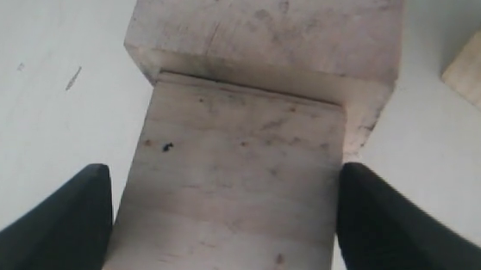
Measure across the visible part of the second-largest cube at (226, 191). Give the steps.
Actual size ≈ 5.7 cm
Endpoints: (129, 173), (335, 213)
Size in the image = √((335 − 129)² + (213 − 173)²) = 210 px
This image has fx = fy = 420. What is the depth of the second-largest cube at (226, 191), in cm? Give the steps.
Depth = focal length × actual size / size in the image = 420 × 5.7 / 210 = 11.4 cm
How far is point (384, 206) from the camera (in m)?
0.092
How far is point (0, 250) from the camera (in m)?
0.075
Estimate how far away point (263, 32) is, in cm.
11.3
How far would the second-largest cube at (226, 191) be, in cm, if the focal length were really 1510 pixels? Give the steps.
Depth = focal length × actual size / size in the image = 1510 × 5.7 / 210 = 41.0 cm
